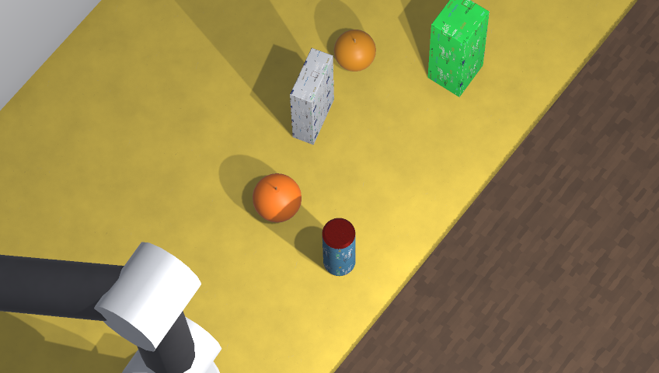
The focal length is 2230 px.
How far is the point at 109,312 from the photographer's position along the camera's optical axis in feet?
10.246

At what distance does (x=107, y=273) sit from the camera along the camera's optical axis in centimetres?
315.8

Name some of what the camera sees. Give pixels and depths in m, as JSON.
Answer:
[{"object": "box", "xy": [312, 95], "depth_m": 3.584}]

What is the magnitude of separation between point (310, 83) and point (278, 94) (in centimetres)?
19.3

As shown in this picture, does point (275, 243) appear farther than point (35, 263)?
Yes

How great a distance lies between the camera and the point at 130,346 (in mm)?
3610

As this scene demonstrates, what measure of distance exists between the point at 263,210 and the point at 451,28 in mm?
426

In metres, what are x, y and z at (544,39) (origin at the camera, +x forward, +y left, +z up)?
(3.809, -0.367, 0.252)

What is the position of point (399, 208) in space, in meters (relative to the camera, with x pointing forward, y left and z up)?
(3.695, -0.117, -0.037)

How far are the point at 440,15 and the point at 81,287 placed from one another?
80.9cm

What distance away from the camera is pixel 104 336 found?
11.869 ft

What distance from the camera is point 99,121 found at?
3762 mm

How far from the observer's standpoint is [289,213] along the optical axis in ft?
11.946

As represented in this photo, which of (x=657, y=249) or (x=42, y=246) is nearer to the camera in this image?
(x=42, y=246)

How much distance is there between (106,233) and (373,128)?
48.0 cm

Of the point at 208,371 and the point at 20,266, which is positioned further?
the point at 208,371

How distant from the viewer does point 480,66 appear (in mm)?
3779

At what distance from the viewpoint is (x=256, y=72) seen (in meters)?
3.792
